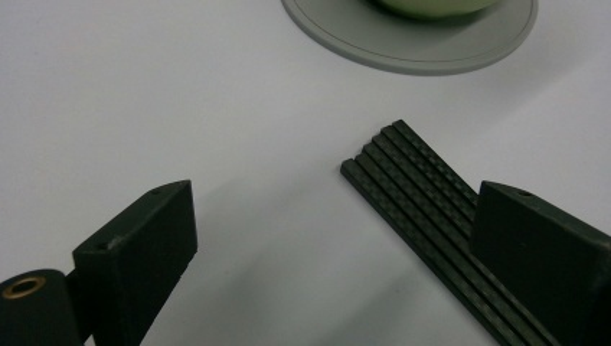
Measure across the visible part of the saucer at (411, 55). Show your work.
True size ≈ 11.9 cm
Opposite edges: (311, 38), (525, 38)
Apparent size = 525 − 311 = 214 px
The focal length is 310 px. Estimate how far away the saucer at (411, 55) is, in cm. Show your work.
Distance from the camera = focal length × true size ÷ apparent size = 310 × 11.9 ÷ 214 = 17.2 cm
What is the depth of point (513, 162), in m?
0.141
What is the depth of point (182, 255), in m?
0.081
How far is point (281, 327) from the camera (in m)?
0.108
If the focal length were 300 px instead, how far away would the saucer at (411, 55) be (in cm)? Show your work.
Distance from the camera = focal length × true size ÷ apparent size = 300 × 11.9 ÷ 214 = 16.7 cm
